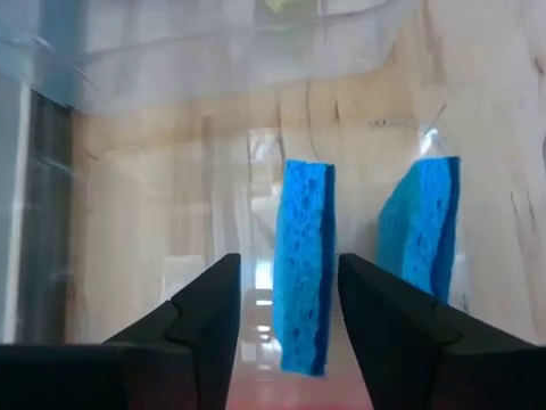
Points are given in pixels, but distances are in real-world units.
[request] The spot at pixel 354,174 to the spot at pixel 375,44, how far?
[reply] A straight line from the spot at pixel 354,174 to the spot at pixel 375,44 would be 85 mm long.
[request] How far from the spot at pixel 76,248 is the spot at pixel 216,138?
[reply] Going straight from the spot at pixel 216,138 to the spot at pixel 76,248 covers 116 mm.
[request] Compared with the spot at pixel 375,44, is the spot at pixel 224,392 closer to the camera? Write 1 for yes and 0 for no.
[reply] 1
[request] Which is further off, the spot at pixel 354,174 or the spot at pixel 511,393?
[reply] In terms of distance to the camera, between the spot at pixel 354,174 and the spot at pixel 511,393 the larger belongs to the spot at pixel 354,174.
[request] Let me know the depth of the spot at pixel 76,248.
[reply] The spot at pixel 76,248 has a depth from the camera of 233 mm.
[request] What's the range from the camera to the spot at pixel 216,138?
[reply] The range from the camera to the spot at pixel 216,138 is 235 mm.
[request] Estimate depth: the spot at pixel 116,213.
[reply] The distance between the lens and the spot at pixel 116,213 is 234 mm.
